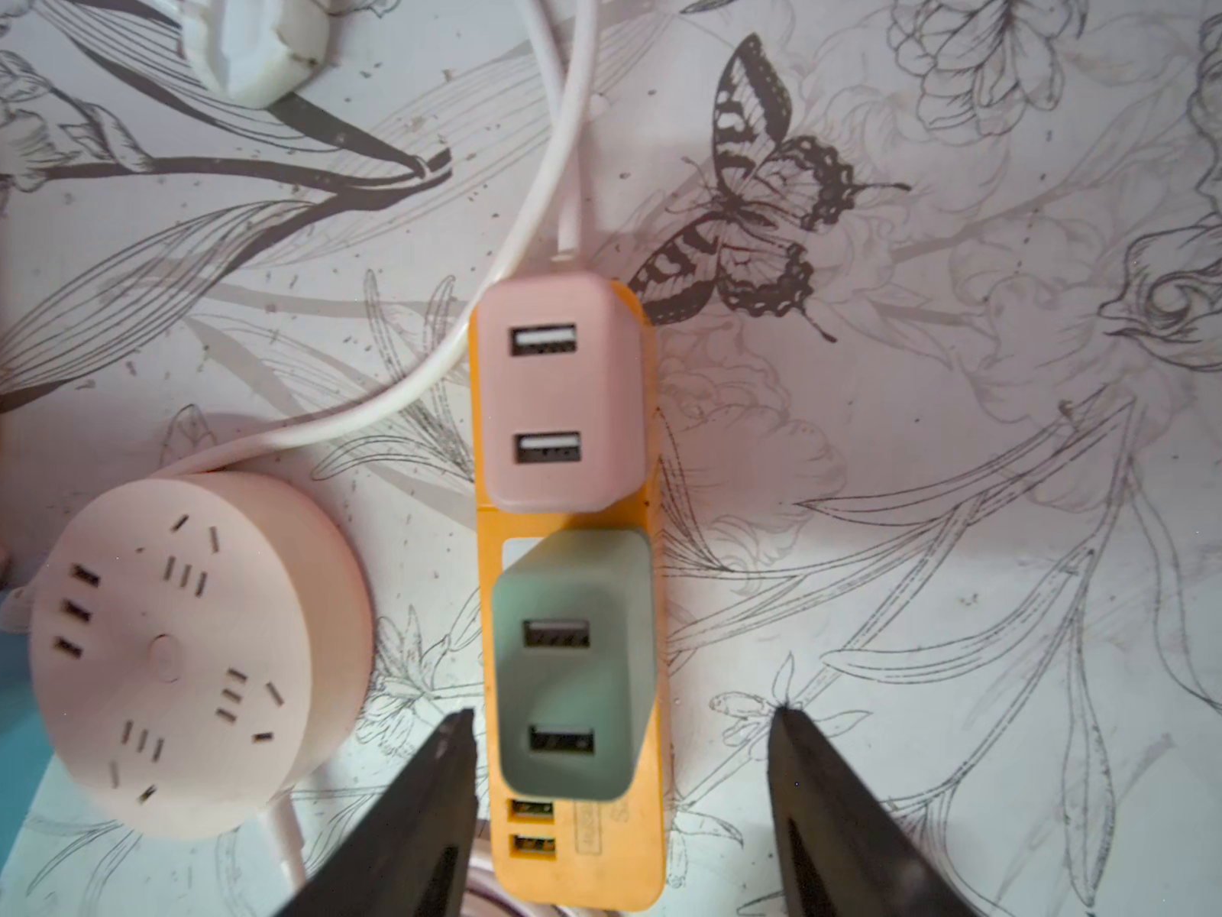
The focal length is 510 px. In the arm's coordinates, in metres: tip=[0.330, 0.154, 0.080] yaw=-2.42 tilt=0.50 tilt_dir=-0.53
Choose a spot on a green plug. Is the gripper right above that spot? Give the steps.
Green plug: at (571, 666)
Where the gripper would land: (625, 744)
Offset right in the image: about -0.009 m
Offset up in the image: about 0.014 m
Image right, in the arm's axes = (cos(yaw), sin(yaw)) = (cos(-2.42), sin(-2.42)) = (-0.751, -0.661)
Image up, in the arm's axes = (-sin(yaw), cos(yaw)) = (0.661, -0.751)
Move = offset right * image right + offset up * image up = -0.009 * (-0.751, -0.661) + 0.014 * (0.661, -0.751) = (0.016, -0.005) m
New position = tip + move = (0.330, 0.154) + (0.016, -0.005) = (0.346, 0.149) m
Distance to move = sqrt(0.016^2 + (-0.005)^2) = 0.017 m
Lined up (within 0.02 m)? 0.017 < 0.02, so yes
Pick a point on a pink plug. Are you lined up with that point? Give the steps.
Pink plug: at (564, 394)
Where the gripper would land: (625, 744)
Offset right in the image: about -0.010 m
Offset up in the image: about 0.060 m
Image right, in the arm's axes = (cos(yaw), sin(yaw)) = (cos(-2.42), sin(-2.42)) = (-0.751, -0.661)
Image up, in the arm's axes = (-sin(yaw), cos(yaw)) = (0.661, -0.751)
Move = offset right * image right + offset up * image up = -0.010 * (-0.751, -0.661) + 0.060 * (0.661, -0.751) = (0.047, -0.038) m
New position = tip + move = (0.330, 0.154) + (0.047, -0.038) = (0.377, 0.116) m
Distance to move = sqrt(0.047^2 + (-0.038)^2) = 0.060 m
Lined up (within 0.02 m)? 0.060 >= 0.02, so no
